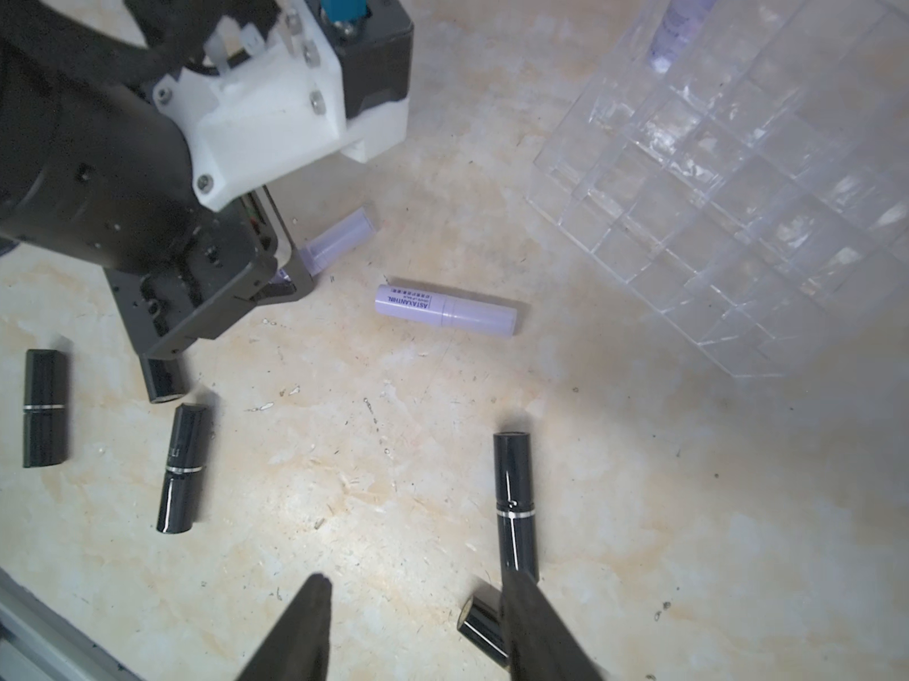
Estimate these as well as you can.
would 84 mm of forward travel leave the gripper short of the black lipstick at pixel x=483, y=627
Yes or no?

no

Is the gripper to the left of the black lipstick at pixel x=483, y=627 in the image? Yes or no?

yes

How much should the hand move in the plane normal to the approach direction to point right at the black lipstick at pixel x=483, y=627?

right by 35 mm, then down by 120 mm

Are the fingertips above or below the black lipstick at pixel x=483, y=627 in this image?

above

